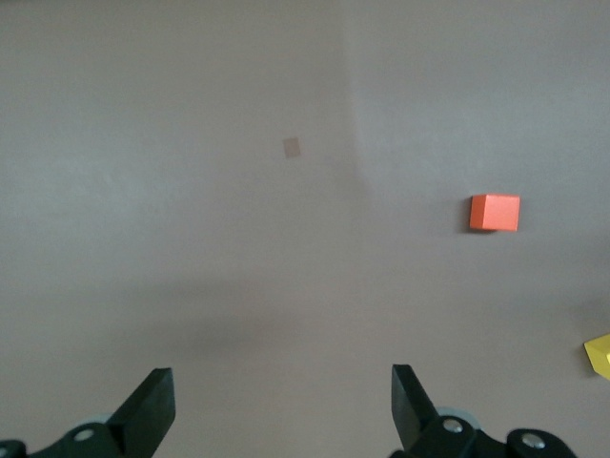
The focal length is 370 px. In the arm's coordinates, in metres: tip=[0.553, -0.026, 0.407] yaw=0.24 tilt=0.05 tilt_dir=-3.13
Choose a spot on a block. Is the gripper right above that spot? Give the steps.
Block: pixel (494, 212)
Spot straight below the gripper: (315, 253)
Gap right in the picture ≈ 0.251 m
Gap up in the picture ≈ 0.059 m
Picture right, in the arm's axes = (cos(yaw), sin(yaw)) = (cos(0.24), sin(0.24)) = (0.971, 0.238)
Picture up, in the arm's axes = (-sin(yaw), cos(yaw)) = (-0.238, 0.971)
Move = gap right · picture right + gap up · picture up = 0.251 · (0.971, 0.238) + 0.059 · (-0.238, 0.971) = (0.230, 0.117) m
Goal = tip + move = (0.553, -0.026) + (0.230, 0.117) = (0.783, 0.091) m
Distance to move = √(0.230² + 0.117²) = 0.258 m
Lined up (within 0.02 m)? 0.258 ≥ 0.02, so no
